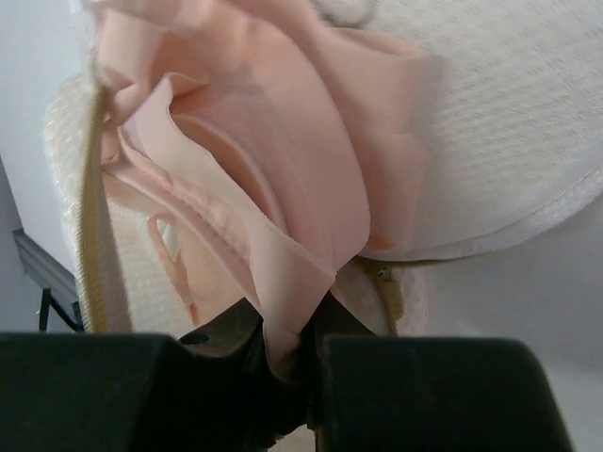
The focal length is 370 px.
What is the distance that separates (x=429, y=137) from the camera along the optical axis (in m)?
0.131

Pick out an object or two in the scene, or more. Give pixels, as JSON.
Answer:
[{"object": "beige zipper tape", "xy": [90, 236]}, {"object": "white mesh laundry bag", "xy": [510, 132]}, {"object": "pale pink bra", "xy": [312, 169]}]

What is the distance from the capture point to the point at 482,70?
11.5 cm

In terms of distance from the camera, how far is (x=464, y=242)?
13.6cm

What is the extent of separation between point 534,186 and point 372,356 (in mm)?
109

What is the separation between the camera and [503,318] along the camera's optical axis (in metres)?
0.136

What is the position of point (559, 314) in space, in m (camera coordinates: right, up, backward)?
(0.085, -0.030, -0.124)

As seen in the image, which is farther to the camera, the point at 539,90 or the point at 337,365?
the point at 539,90

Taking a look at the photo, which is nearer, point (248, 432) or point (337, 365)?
point (337, 365)

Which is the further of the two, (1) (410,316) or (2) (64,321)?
(2) (64,321)

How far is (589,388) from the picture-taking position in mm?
126

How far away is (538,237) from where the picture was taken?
0.120 metres

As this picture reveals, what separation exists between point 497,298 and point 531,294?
0.012m

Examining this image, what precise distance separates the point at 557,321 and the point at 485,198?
0.049 m

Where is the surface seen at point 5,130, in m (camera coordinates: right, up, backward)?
(-0.349, 0.108, -0.420)

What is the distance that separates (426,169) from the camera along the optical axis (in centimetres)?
13.5

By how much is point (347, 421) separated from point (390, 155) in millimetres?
115

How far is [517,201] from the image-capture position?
0.396 ft
